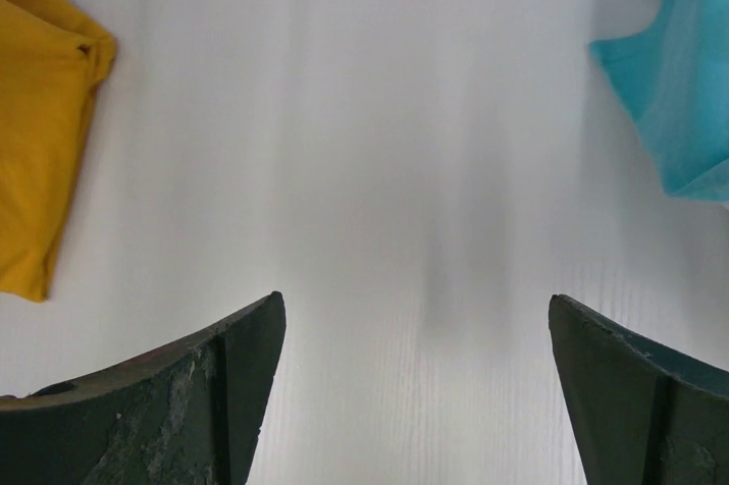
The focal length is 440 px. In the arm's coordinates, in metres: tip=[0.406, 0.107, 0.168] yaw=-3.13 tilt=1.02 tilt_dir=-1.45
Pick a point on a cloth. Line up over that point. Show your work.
Cloth: pixel (53, 46)
Where the gripper would land: (455, 304)
Gap right in the image ≈ -0.299 m
Gap up in the image ≈ 0.189 m
Image right, in the arm's axes = (cos(yaw), sin(yaw)) = (cos(-3.13), sin(-3.13)) = (-1.000, -0.012)
Image up, in the arm's axes = (-sin(yaw), cos(yaw)) = (0.012, -1.000)
Move = gap right × image right + gap up × image up = -0.299 × (-1.000, -0.012) + 0.189 × (0.012, -1.000) = (0.301, -0.185) m
New position = tip + move = (0.406, 0.107) + (0.301, -0.185) = (0.707, -0.078) m
Length of the move = √(0.301² + (-0.185)²) = 0.353 m
Lined up to begin with (within 0.02 m)? 0.353 ≥ 0.02, so no
